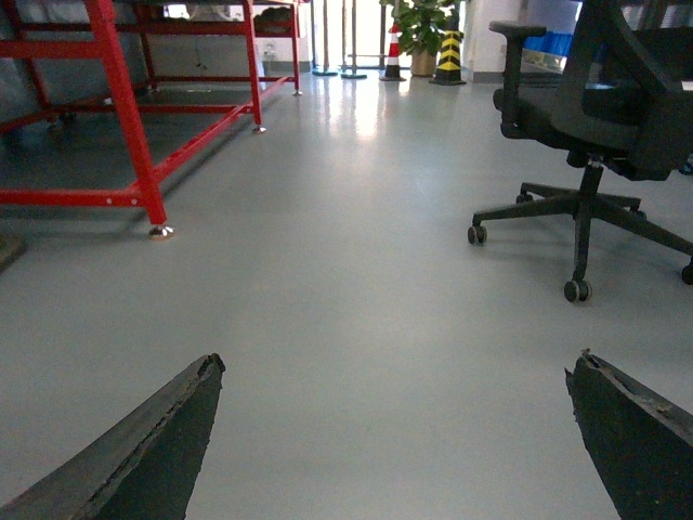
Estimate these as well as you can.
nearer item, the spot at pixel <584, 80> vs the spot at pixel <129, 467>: the spot at pixel <129, 467>
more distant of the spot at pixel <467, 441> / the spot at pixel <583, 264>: the spot at pixel <583, 264>
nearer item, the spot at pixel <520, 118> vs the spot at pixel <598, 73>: the spot at pixel <598, 73>
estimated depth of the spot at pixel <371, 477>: 71.3 centimeters
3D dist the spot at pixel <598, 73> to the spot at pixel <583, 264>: 47.2 centimeters
